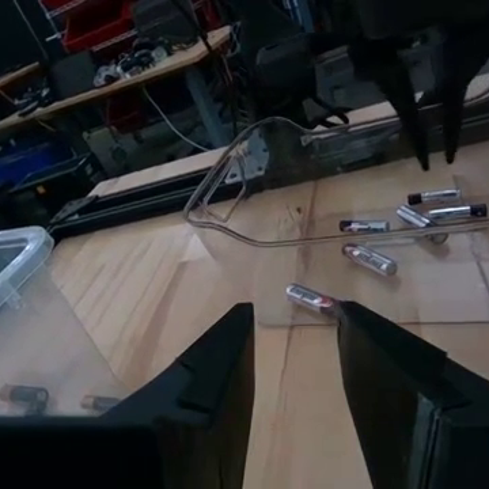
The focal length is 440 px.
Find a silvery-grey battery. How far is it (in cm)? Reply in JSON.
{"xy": [360, 253], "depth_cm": 35.9}
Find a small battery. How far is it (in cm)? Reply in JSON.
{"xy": [439, 196], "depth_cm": 38.9}
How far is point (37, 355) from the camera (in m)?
0.282
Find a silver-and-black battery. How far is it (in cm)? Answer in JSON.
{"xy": [466, 211], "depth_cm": 36.2}
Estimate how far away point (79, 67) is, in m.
2.487
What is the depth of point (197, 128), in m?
2.806
